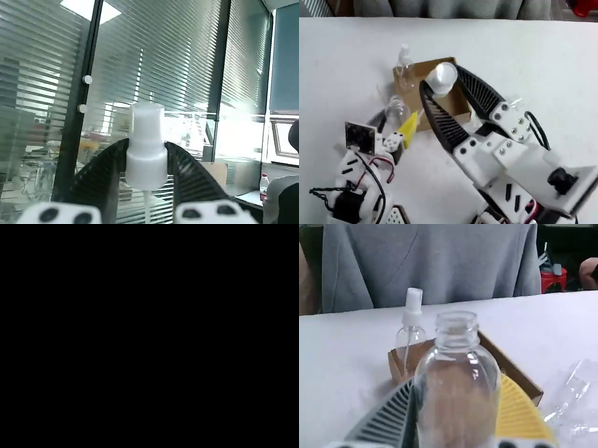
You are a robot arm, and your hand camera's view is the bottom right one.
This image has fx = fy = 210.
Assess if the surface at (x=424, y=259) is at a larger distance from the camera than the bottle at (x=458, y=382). yes
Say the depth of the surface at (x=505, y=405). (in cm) 9.5 cm
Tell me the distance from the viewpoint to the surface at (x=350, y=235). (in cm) 43.1 cm
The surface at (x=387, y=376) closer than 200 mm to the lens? no
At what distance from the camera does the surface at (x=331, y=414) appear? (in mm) 290 mm
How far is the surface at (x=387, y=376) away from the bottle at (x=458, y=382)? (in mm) 277 mm
